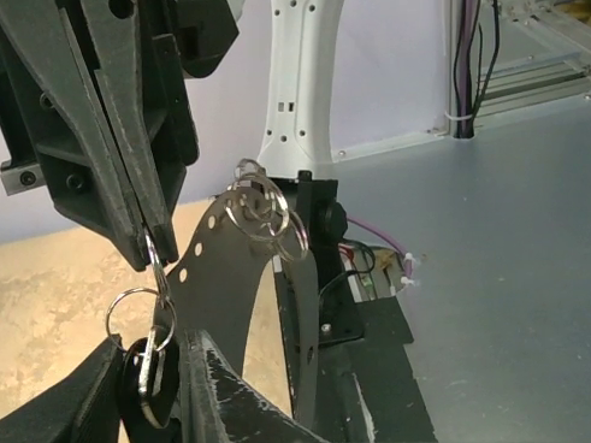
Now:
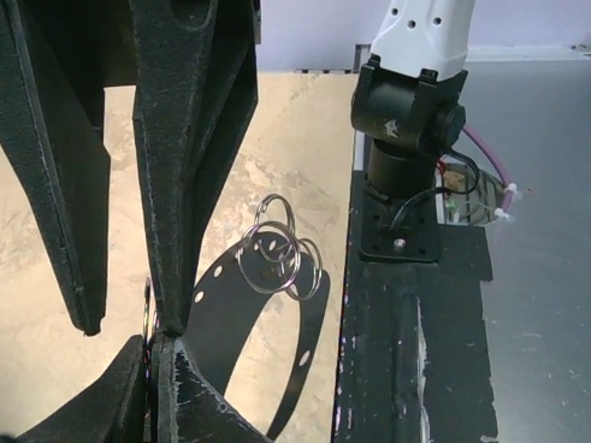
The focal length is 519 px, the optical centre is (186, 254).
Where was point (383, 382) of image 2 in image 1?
out of view
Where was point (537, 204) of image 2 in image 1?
[434, 265]
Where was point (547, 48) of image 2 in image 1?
[408, 136]
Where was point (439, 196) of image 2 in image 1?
[352, 278]
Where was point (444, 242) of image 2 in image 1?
[365, 318]
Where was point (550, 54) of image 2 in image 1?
[412, 140]
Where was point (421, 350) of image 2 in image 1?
[368, 422]
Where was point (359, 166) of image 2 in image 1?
[278, 268]
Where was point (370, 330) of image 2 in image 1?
[319, 415]
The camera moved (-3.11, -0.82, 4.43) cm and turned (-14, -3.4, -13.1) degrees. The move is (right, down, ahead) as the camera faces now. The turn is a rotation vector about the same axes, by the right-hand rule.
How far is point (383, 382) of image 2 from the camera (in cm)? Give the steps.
In image 1: out of view, so can't triangulate
Depth by eye ≈ 40.6 cm
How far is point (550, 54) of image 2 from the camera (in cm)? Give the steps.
In image 1: (412, 140)
Lens distortion: too large to triangulate
Depth by eye ≈ 65.1 cm
